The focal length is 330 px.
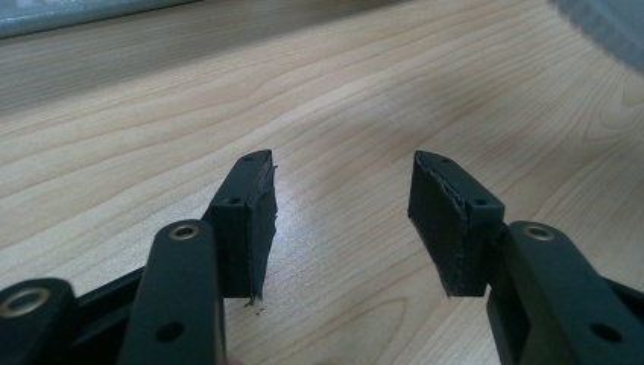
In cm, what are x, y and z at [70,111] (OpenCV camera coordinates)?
(-10.8, -3.0, 14.1)

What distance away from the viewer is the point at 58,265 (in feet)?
0.370

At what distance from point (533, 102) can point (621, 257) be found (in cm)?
10.8

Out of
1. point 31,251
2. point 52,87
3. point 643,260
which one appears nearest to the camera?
point 31,251

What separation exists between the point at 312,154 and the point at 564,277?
116mm

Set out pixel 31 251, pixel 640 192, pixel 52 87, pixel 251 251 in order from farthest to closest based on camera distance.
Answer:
pixel 640 192 > pixel 52 87 > pixel 31 251 > pixel 251 251

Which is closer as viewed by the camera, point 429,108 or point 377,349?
point 377,349

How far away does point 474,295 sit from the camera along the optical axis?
8.3cm

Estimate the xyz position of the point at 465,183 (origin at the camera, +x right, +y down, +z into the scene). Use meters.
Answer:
(0.038, 0.000, 0.087)

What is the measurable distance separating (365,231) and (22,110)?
0.154 m

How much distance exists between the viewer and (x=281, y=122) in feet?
0.542

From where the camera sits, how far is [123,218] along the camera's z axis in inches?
4.94

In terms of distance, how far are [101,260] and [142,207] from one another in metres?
0.023

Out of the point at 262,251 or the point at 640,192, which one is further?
the point at 640,192

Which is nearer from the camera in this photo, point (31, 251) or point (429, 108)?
point (31, 251)

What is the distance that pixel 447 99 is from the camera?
7.99 inches

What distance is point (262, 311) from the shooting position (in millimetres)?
120

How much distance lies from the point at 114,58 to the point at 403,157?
0.153m

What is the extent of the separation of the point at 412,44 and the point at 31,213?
8.80 inches

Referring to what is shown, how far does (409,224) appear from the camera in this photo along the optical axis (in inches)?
6.02

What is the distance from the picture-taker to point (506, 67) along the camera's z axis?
23.6cm

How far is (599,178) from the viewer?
0.655ft

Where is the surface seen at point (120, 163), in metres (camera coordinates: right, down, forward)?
(-0.083, -0.008, 0.135)
